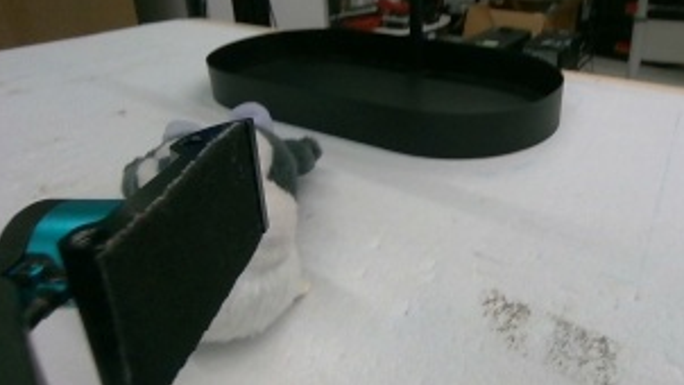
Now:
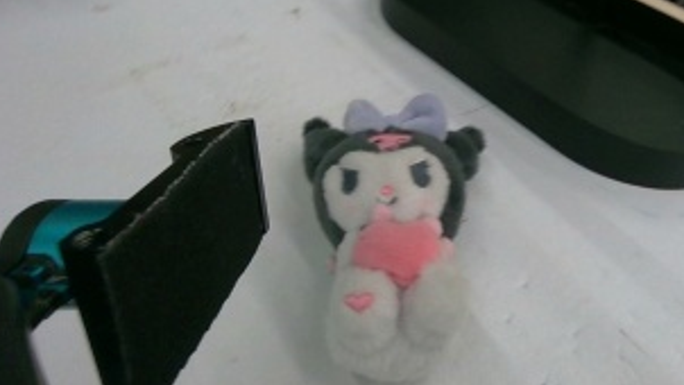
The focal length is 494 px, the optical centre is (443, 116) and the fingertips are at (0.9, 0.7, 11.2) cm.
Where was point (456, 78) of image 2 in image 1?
[292, 125]
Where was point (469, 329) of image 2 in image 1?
[324, 290]
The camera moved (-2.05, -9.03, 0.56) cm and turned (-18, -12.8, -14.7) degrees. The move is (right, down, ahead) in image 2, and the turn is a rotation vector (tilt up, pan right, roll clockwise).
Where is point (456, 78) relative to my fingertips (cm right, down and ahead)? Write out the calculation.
In image 1: (292, 125)
Lens distortion: small
Without the rotation = (292, 125) rotated by (18, 12.8, 14.7) degrees = (424, -56)
Parallax in y = -56 - 78 = -134 px
Pixels from centre = -56 - 116 = -172 px
Depth = (focal length * move down - pixels from centre * move ahead) / parallax = (494 * (-9.03) - (-172) * 0.56) / (-134) = (-4460.82 - (-96.32)) / (-134) = -4364.5 / (-134) = 32.6 cm
Right of the camera = (x - centre x) * depth / focal length = (456 - 443) * 32.6 / 494 = 0.9 cm
Down from the camera = (y - centre y) * depth / focal length = (78 - 116) * 32.6 / 494 = -2.5 cm
From the fingertips = (right, down, depth) - fingertips = (0.9, -2.5, 32.6) - (0.9, 0.7, 11.2) = (0.0, -3.2, 21.4) cm
Between the fingers? no
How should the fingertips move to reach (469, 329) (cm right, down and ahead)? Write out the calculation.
In image 1: (324, 290)
Lens distortion: small
Without the rotation = (324, 290) rotated by (18, 12.8, 14.7) degrees = (422, 107)
Parallax in y = 107 - 329 = -222 px
Pixels from centre = 107 - 116 = -9 px
Depth = (focal length * move down - pixels from centre * move ahead) / parallax = (494 * (-9.03) - (-9) * 0.56) / (-222) = (-4460.82 - (-5.04)) / (-222) = -4455.78 / (-222) = 20.1 cm
Right of the camera = (x - centre x) * depth / focal length = (469 - 443) * 20.1 / 494 = 1.1 cm
Down from the camera = (y - centre y) * depth / focal length = (329 - 116) * 20.1 / 494 = 8.7 cm
From the fingertips = (right, down, depth) - fingertips = (1.1, 8.7, 20.1) - (0.9, 0.7, 11.2) = (0.2, 8.0, 8.9) cm
Between the fingers? no
